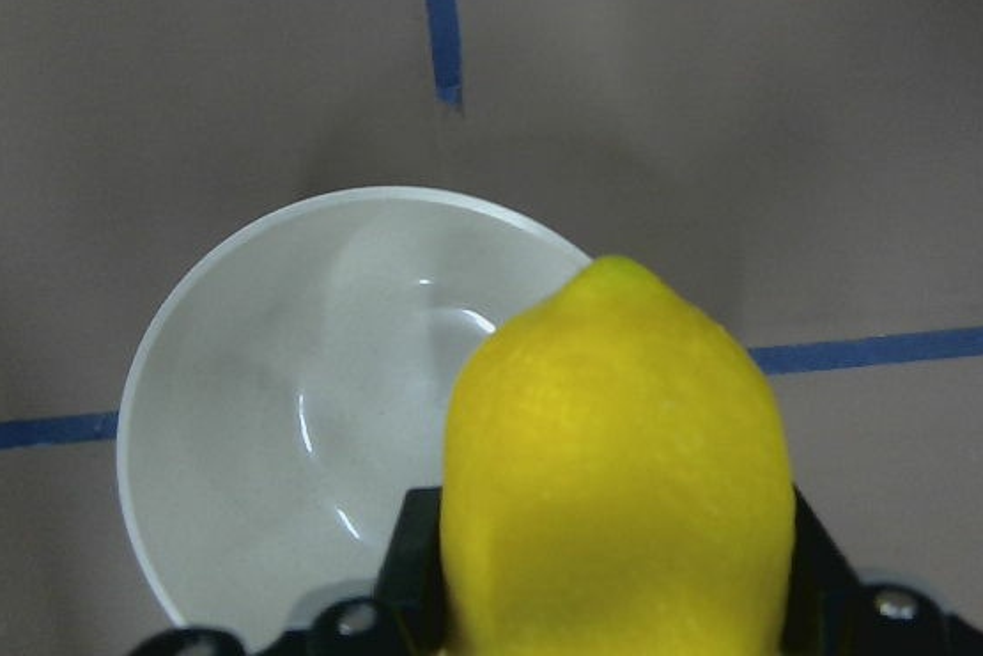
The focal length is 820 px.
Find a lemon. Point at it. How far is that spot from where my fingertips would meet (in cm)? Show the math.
Where the fingertips would meet: at (597, 527), depth ≈ 16.0 cm
Lemon: at (617, 522), depth ≈ 11.8 cm
Forward = object depth − fingertip depth = 11.8 − 16.0 = -4.2 cm
Right of the fingertips ≈ 0.0 cm
Down from the fingertips ≈ -1.6 cm
Distance = √(forward² + right² + down²) = √((-4.2)² + 0.0² + (-1.6)²) = 4.5 cm
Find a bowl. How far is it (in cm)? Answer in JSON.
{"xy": [294, 367], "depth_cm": 27.6}
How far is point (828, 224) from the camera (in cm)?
27.3
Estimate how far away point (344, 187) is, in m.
0.280
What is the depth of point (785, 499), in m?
0.131
